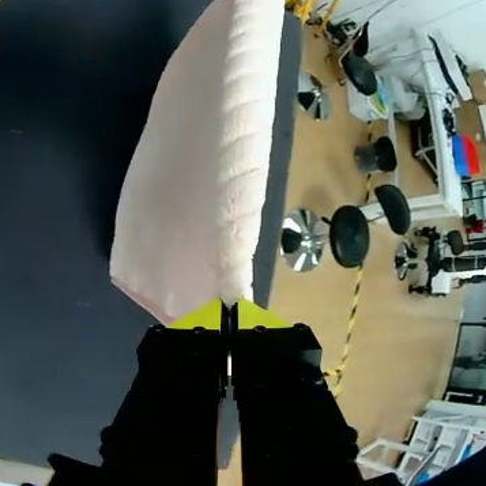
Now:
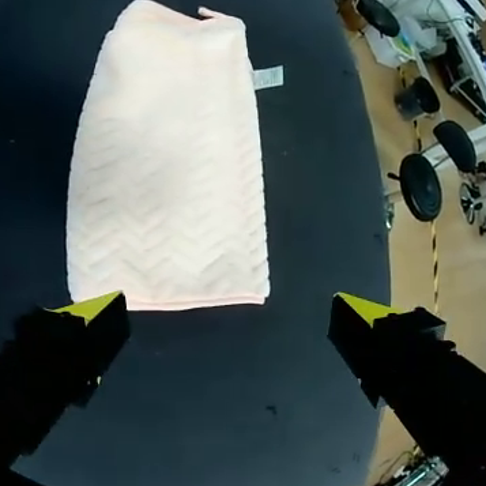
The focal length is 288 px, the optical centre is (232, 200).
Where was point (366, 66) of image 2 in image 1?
[338, 113]
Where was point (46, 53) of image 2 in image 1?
[55, 69]
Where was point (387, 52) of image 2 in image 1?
[361, 105]
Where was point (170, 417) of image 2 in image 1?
[84, 355]
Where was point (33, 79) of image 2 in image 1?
[41, 89]
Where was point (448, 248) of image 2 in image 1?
[371, 296]
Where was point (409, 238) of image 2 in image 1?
[331, 278]
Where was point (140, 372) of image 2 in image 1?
[71, 317]
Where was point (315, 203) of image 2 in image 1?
hidden
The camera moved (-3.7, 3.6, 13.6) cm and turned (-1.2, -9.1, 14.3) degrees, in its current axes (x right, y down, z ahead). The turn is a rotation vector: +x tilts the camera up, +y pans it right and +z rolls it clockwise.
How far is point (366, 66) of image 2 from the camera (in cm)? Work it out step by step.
Same point in image 1: (338, 113)
Lens distortion: too large to triangulate
Depth by eye ≈ 158.0 cm
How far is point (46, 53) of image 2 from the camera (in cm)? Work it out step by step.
Same point in image 1: (55, 69)
Lens distortion: too large to triangulate
Depth by eye ≈ 27.6 cm
